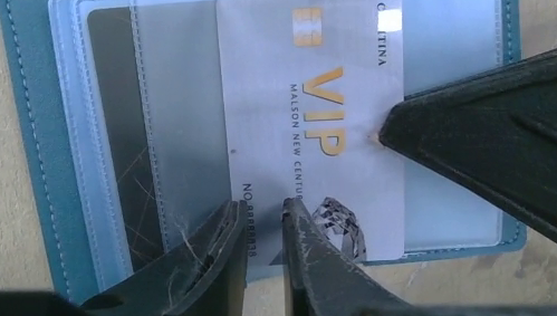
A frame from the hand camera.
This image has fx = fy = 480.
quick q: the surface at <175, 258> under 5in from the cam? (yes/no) Yes.
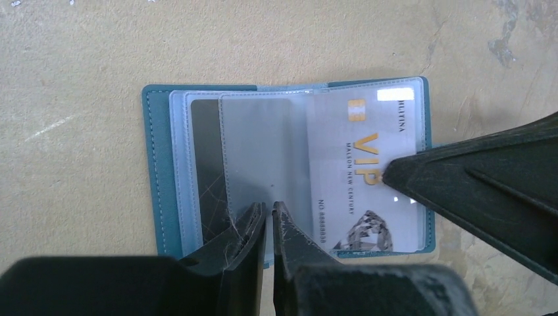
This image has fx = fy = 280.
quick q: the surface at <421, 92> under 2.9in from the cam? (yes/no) No.
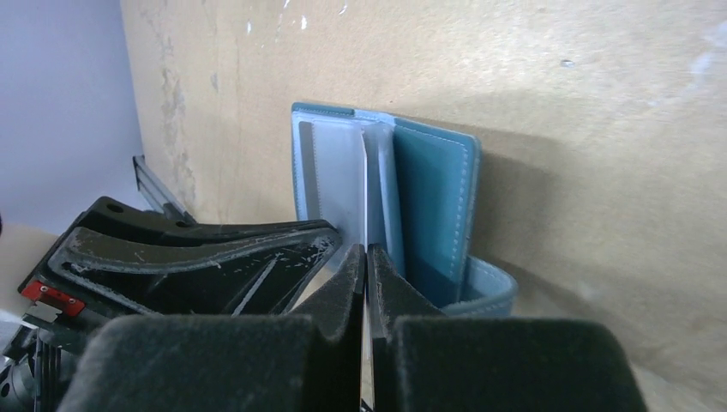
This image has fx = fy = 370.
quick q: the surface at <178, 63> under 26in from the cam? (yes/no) Yes.
